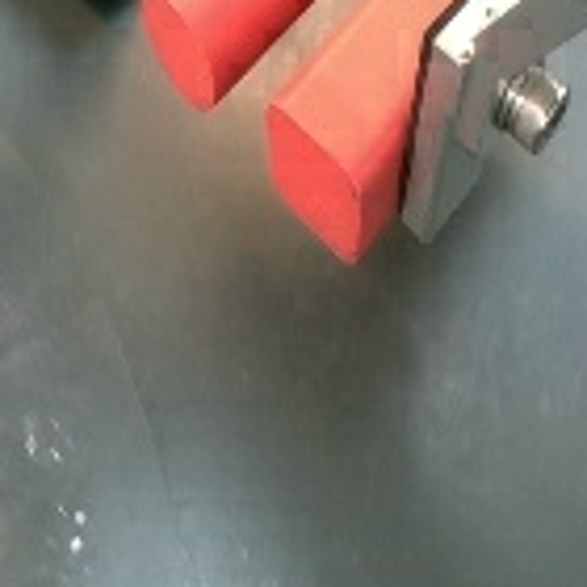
Say whether pixel (x=358, y=69) sits closer to the lens than pixel (x=568, y=542) does. -> yep
Say whether pixel (x=266, y=408) sits closer to the lens than pixel (x=245, y=90) does. -> yep
Say whether pixel (x=98, y=467) sits closer to the lens than pixel (x=542, y=39) does. -> nope
